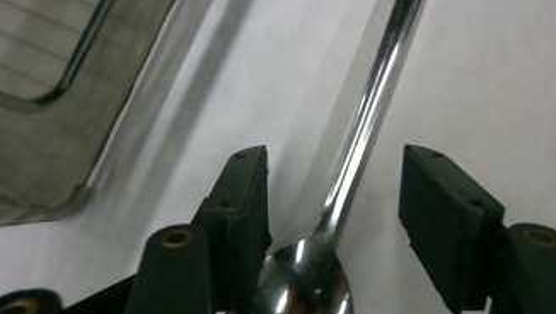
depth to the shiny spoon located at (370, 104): 12.1 centimetres
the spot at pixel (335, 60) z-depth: 12.4 centimetres
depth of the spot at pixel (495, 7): 12.0 centimetres
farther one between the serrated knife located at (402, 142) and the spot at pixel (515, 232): no serrated knife in this image
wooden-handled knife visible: no
